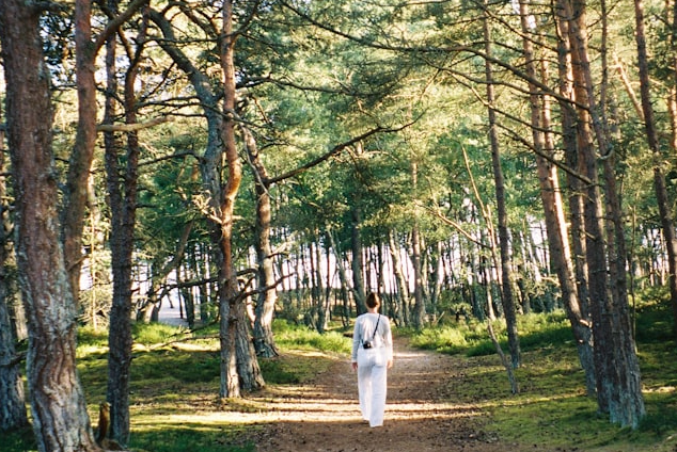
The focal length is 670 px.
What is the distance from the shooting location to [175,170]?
81.4ft

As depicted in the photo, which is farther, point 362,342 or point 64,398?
point 362,342

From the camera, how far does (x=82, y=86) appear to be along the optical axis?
569 centimetres

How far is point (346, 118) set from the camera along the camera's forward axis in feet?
48.3

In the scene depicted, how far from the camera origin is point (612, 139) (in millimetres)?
9807

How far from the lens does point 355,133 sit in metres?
18.9

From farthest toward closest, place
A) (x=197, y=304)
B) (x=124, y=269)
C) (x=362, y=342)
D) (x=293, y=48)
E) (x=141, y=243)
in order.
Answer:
(x=197, y=304) > (x=141, y=243) > (x=293, y=48) > (x=362, y=342) > (x=124, y=269)

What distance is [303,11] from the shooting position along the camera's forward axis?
1315 cm

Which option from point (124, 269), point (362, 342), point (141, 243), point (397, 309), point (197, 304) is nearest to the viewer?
point (124, 269)

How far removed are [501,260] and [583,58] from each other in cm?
880

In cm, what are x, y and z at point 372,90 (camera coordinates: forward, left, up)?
(1241, -63, 255)

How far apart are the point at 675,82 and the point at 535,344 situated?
1151 centimetres

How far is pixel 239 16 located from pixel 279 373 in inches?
344

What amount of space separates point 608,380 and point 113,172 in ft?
25.7

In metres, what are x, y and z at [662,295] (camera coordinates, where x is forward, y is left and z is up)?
(21.86, -10.63, -2.28)

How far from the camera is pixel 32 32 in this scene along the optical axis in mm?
5533

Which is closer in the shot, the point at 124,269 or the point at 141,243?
the point at 124,269

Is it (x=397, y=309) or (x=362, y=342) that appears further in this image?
(x=397, y=309)

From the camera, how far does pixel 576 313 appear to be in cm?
1254

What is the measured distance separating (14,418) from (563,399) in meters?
9.33

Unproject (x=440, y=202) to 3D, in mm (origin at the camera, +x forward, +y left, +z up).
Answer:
(37926, -5791, 1384)

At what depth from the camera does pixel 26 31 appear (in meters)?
5.48

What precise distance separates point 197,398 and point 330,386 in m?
3.79
